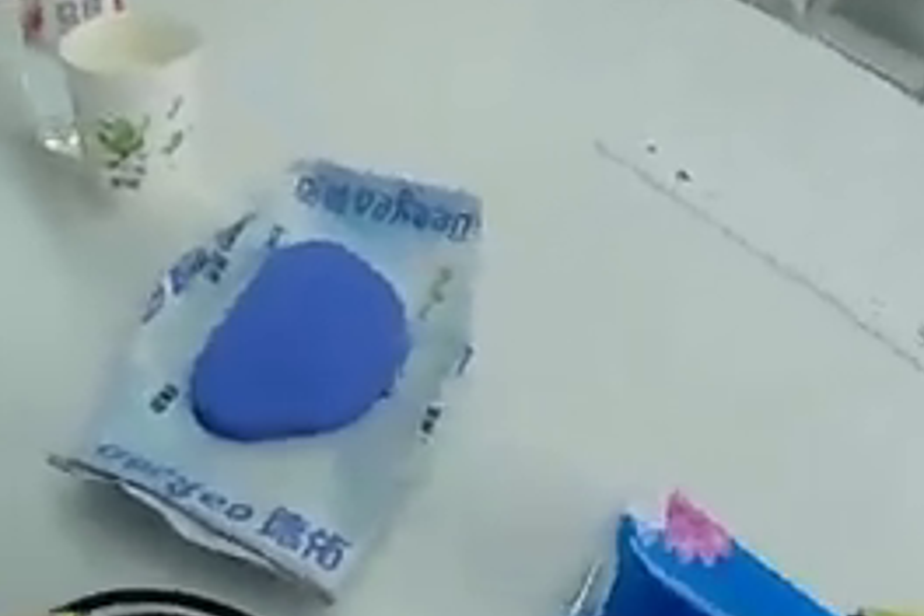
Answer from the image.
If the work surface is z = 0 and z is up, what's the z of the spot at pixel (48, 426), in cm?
Around 0.0 centimetres
